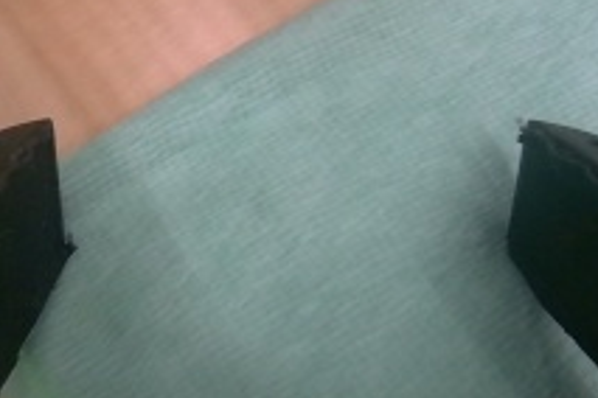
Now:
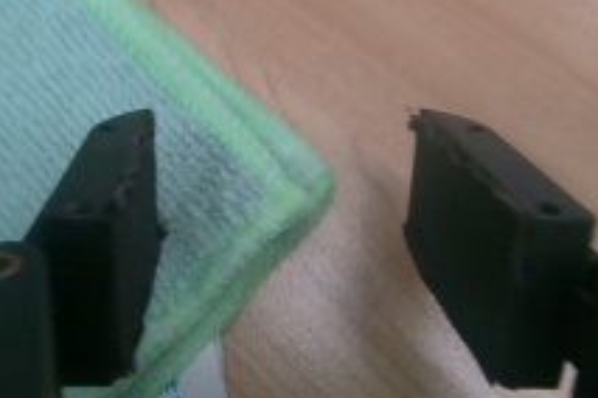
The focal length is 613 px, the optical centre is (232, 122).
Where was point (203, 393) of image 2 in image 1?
out of view
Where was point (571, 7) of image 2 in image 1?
out of view
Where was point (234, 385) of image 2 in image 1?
out of view
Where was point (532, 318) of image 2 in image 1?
on the gripper
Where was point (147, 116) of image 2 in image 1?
on the gripper
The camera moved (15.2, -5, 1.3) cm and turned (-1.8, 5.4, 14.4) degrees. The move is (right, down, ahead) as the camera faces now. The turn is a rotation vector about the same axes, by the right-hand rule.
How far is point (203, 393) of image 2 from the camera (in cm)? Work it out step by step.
In image 1: out of view, so can't triangulate
Depth by eye ≈ 10.3 cm
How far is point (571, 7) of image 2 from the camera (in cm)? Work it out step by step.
In image 1: out of view, so can't triangulate
Depth by eye ≈ 13.2 cm
